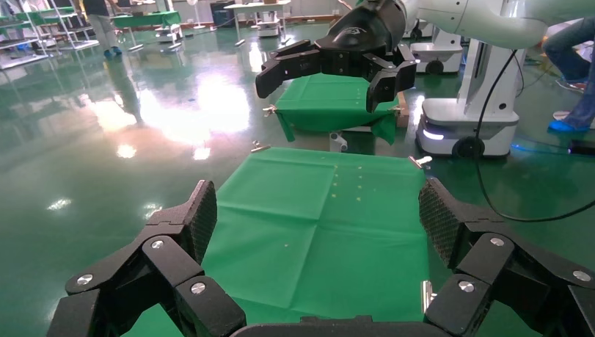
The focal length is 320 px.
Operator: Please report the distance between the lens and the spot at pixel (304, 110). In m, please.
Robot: 1.443m
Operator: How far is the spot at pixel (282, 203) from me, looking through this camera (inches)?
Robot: 33.8in
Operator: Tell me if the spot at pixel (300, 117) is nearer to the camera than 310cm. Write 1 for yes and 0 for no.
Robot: 1
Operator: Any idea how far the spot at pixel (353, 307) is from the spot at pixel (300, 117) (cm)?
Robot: 99.7cm
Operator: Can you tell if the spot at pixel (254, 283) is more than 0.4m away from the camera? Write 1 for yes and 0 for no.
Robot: 1
